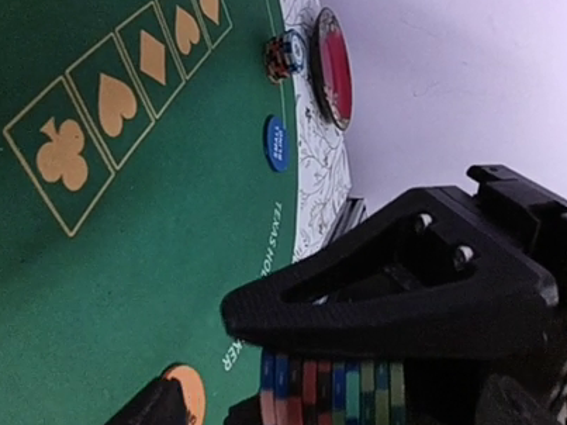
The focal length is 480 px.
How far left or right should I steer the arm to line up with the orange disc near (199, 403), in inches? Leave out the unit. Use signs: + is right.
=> -3.1
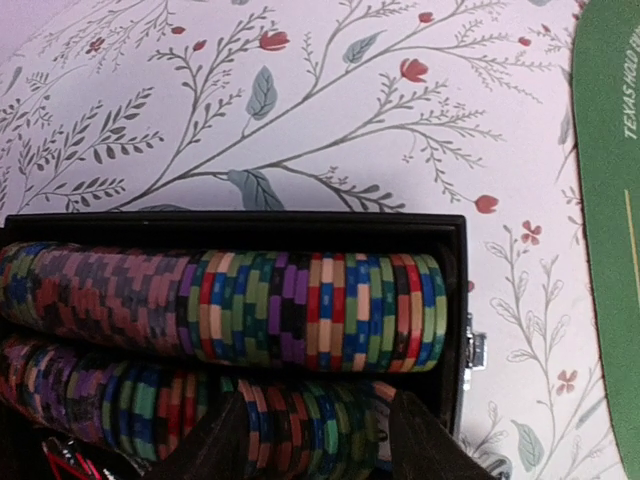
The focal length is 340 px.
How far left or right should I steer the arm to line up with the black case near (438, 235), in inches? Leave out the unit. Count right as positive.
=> +1.5
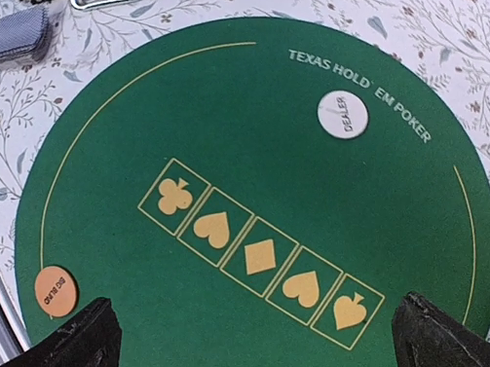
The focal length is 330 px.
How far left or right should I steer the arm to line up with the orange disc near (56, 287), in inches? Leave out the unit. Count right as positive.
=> -7.1
